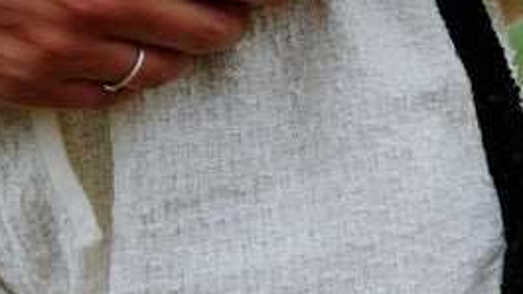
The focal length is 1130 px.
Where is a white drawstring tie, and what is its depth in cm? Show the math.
Location: (66, 178)
Edge pixels: (38, 109), (91, 247)
Size in pixels = √((91 - 38)² + (247 - 109)²) = 148 px
Actual size ≈ 5.3 cm
Distance = focal length · actual size / size in pixels = 1130 · 5.3 / 148 = 40.5 cm
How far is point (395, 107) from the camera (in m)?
0.410
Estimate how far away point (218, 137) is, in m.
0.396
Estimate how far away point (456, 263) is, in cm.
40.7
